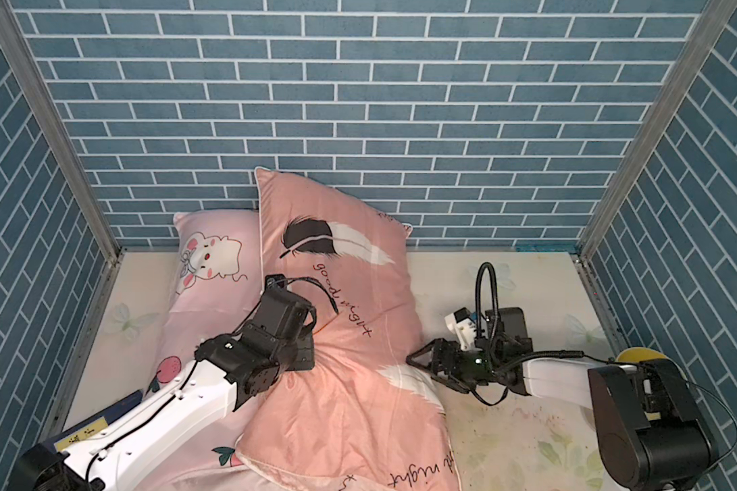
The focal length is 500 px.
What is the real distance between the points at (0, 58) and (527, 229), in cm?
114.8
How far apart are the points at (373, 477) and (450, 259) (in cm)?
58.7
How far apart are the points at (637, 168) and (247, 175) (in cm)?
84.3
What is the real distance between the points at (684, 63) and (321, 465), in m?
0.959
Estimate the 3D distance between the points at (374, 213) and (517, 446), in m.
0.580
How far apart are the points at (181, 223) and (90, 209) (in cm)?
20.5
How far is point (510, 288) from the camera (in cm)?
116.6
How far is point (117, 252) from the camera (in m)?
1.254
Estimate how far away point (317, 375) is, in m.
0.810
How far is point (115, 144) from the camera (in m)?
1.043
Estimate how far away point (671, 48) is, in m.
0.900
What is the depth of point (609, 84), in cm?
94.5
